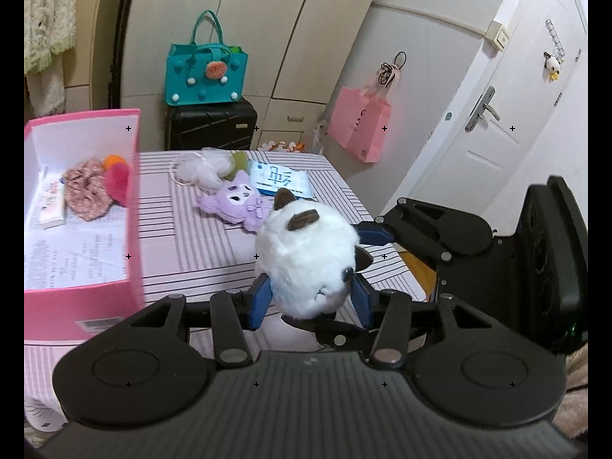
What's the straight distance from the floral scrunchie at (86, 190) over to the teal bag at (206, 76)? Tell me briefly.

Somewhere around 69.6cm.

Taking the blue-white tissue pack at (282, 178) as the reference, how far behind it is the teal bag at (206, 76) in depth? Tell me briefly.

About 31.8cm further away.

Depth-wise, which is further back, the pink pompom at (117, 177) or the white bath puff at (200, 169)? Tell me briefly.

I'd go with the white bath puff.

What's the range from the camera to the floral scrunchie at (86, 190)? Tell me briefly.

Maybe 26.3cm.

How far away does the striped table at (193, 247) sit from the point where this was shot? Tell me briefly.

About 31.8cm from the camera.

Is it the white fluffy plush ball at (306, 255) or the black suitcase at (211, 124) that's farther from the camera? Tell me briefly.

The black suitcase.

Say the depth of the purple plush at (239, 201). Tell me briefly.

The depth is 35.6cm.

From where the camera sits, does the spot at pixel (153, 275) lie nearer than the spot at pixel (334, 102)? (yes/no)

Yes

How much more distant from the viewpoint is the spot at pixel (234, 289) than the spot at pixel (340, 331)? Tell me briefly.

Roughly 14.8cm.

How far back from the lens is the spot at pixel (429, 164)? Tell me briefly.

Looks like 98.2cm.

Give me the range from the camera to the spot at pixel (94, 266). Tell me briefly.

The spot at pixel (94, 266) sits about 23.3cm away.

